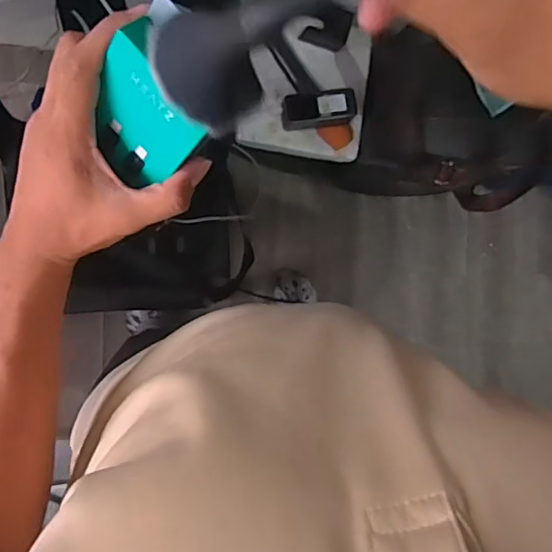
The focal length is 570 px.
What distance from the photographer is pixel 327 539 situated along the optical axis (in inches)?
7.16

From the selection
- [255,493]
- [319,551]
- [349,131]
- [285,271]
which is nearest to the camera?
[319,551]

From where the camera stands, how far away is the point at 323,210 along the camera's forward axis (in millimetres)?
1414

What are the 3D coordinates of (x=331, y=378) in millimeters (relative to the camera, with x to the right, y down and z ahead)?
(27, 52, 292)

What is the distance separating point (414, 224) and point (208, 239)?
2.184 feet

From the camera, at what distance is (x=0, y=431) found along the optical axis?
0.357 m

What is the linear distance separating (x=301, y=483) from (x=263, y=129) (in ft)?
3.048

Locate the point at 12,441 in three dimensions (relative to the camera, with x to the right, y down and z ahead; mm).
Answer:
(-175, 108, 363)

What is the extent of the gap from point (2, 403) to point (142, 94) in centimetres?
21.3

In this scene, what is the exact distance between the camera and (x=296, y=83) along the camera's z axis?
105.6 cm

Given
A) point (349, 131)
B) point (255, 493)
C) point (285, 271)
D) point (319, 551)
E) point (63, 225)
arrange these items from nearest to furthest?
point (319, 551) < point (255, 493) < point (63, 225) < point (349, 131) < point (285, 271)

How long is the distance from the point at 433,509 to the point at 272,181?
1253 millimetres

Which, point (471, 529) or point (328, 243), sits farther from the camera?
point (328, 243)

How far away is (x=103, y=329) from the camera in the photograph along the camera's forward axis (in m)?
1.397

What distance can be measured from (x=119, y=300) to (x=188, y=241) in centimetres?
18.0

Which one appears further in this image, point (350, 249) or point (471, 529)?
point (350, 249)

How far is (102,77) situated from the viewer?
0.317m

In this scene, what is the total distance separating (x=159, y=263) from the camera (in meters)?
1.035

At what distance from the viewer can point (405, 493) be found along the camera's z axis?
197 millimetres

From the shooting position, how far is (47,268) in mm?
360

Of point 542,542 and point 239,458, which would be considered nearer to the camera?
point 542,542

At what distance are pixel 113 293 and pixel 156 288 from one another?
79 millimetres

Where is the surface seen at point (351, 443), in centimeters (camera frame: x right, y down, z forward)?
(2.9, 6.6, 22.8)
